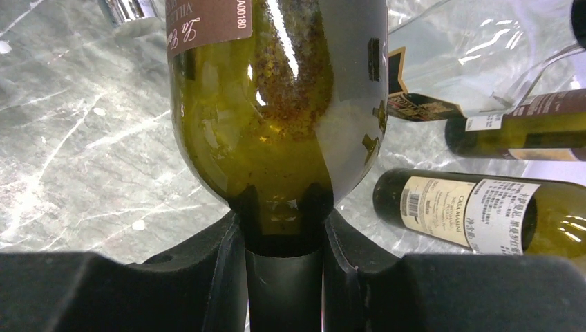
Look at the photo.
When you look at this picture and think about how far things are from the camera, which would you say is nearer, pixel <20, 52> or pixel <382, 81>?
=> pixel <382, 81>
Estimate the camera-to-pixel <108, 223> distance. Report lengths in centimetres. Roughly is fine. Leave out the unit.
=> 26
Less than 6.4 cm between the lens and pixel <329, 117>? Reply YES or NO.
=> NO
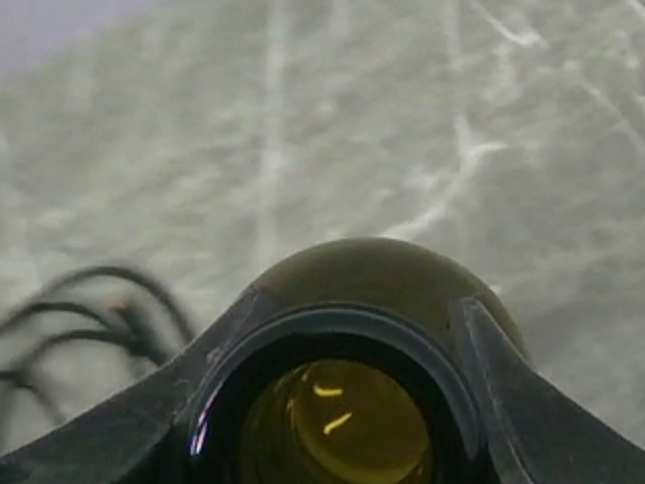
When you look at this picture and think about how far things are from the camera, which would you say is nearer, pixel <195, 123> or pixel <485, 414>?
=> pixel <485, 414>
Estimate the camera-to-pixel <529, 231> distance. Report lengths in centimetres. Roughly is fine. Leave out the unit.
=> 43
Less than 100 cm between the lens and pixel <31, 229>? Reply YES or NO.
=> YES
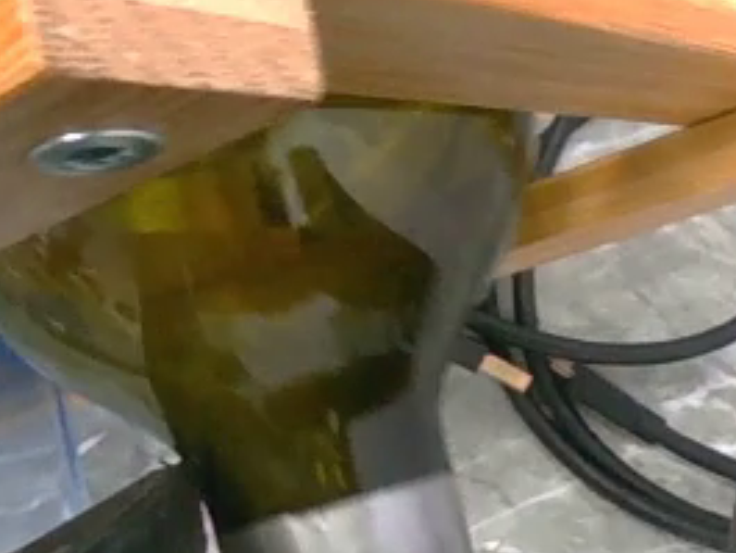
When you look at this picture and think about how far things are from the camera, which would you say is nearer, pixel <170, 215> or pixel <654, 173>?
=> pixel <170, 215>
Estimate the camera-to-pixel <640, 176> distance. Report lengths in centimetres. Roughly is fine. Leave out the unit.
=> 16
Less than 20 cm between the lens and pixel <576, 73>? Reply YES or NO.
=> YES
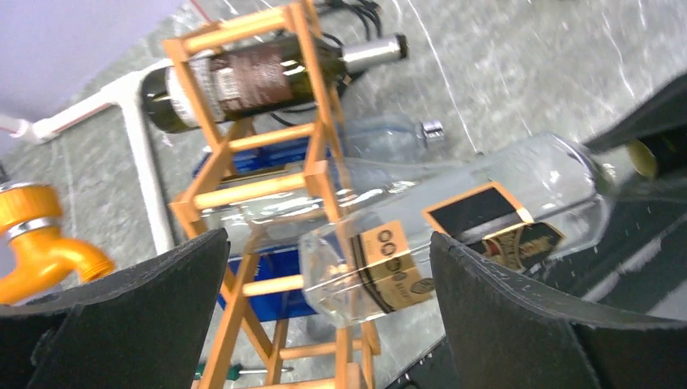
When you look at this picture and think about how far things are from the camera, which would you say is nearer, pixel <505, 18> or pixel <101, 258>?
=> pixel <101, 258>
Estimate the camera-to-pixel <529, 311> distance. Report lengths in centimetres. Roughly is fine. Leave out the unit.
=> 7
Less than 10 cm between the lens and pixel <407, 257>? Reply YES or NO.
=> NO
